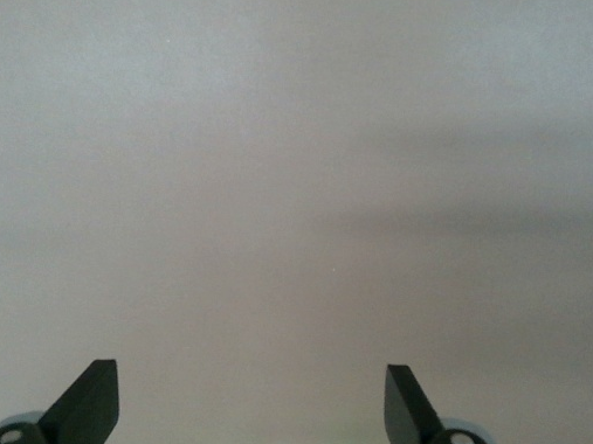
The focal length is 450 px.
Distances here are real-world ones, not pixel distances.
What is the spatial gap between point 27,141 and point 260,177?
30.0cm

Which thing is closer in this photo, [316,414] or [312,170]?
[312,170]

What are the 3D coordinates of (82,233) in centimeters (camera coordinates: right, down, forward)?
(-28.6, 1.5, 59.4)

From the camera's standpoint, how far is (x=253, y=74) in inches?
21.14

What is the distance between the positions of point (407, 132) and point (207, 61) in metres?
0.255

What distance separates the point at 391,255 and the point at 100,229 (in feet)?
1.266

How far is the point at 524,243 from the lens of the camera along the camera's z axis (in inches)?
23.31

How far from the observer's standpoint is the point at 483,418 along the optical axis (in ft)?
2.183

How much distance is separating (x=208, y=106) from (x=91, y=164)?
0.170 m

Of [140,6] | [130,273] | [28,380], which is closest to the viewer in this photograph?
[140,6]

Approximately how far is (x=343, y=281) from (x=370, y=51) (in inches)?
11.41

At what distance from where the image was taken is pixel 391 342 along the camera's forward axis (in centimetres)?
63.3

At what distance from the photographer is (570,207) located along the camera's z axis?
1.897 ft

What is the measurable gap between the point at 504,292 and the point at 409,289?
0.412ft

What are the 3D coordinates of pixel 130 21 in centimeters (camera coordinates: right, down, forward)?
(-19.6, -23.6, 52.1)

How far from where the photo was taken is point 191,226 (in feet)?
1.936

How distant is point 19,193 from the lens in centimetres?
57.9

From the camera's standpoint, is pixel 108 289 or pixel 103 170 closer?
pixel 103 170

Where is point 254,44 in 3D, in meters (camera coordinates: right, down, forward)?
(-0.050, -0.208, 0.528)

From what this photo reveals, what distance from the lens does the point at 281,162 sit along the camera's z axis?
0.566 m

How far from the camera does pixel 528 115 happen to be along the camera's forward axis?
0.547 m

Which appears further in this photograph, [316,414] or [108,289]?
[316,414]

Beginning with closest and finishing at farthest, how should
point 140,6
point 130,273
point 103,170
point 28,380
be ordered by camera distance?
point 140,6, point 103,170, point 130,273, point 28,380
